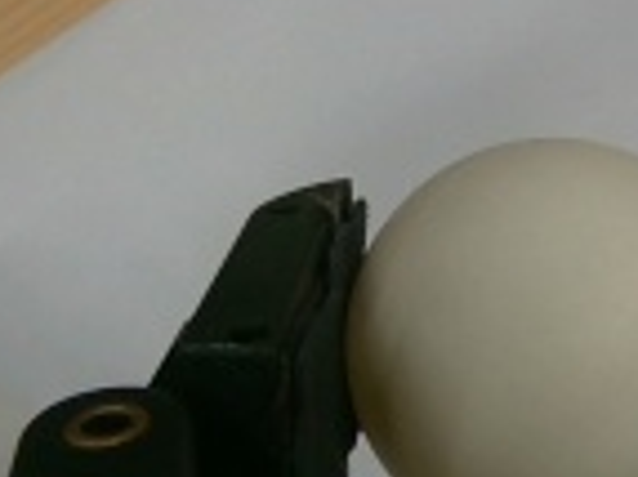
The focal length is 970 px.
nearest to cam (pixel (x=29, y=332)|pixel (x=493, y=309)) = pixel (x=493, y=309)
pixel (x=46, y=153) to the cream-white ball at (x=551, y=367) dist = 0.289 meters
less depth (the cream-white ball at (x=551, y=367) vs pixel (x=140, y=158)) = the cream-white ball at (x=551, y=367)
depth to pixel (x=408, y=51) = 0.342 meters
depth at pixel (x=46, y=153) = 0.345 meters
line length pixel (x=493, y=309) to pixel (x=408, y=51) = 0.268 meters
